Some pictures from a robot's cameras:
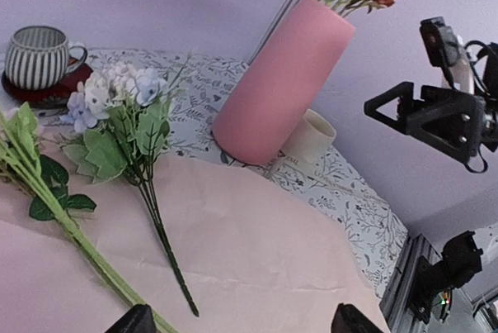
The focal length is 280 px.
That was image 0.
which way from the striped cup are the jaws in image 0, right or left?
right
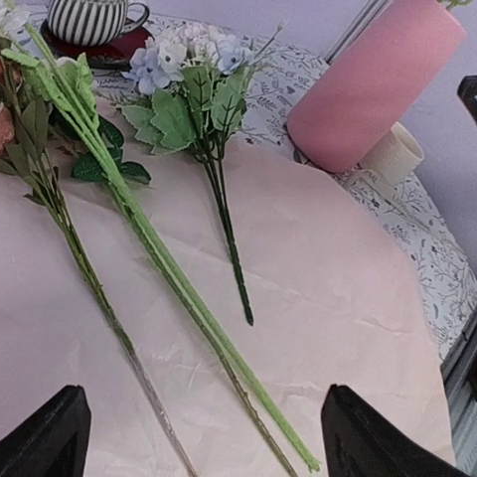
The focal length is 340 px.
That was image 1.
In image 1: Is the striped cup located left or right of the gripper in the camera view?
left
